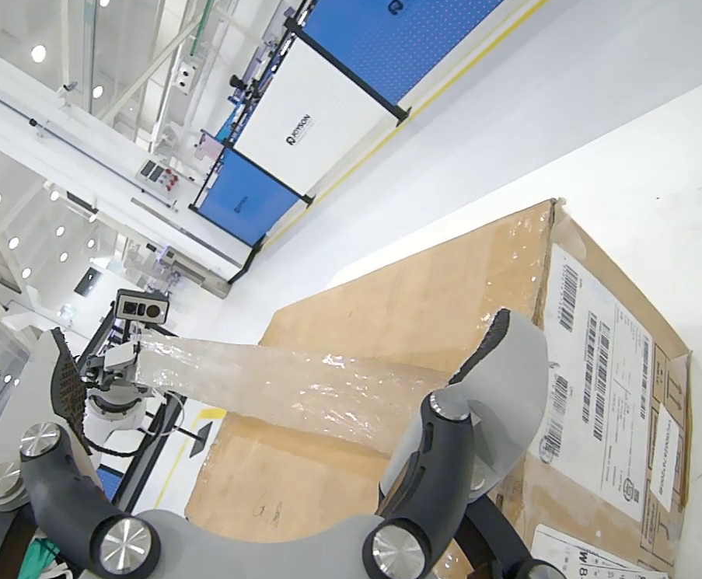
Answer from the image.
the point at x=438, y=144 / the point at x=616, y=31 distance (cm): 99
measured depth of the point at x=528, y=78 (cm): 196
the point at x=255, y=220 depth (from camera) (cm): 458
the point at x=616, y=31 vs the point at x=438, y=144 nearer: point at x=616, y=31
